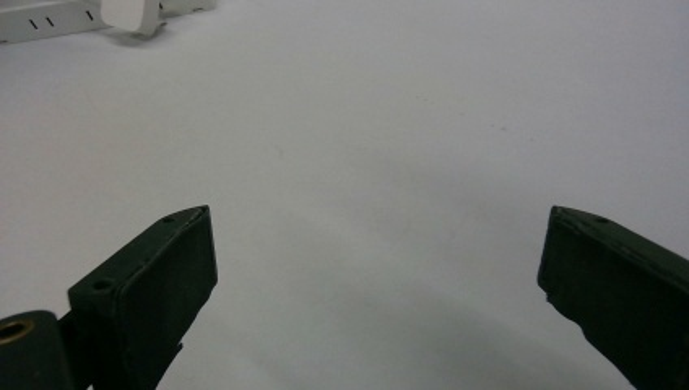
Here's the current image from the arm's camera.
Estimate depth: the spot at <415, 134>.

About 18.9 cm

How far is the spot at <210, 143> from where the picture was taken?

About 19.6 cm

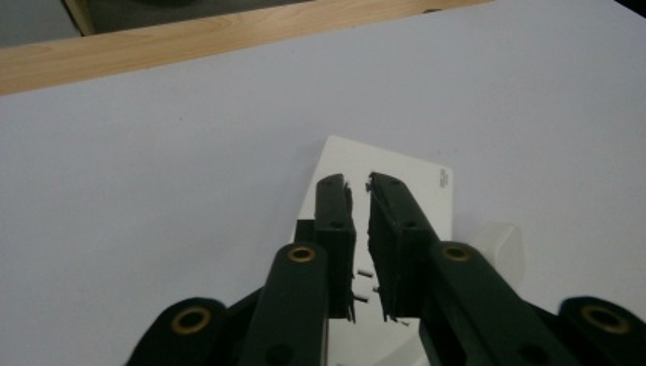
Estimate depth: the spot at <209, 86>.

About 27.1 cm

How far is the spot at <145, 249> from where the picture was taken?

About 18.6 cm

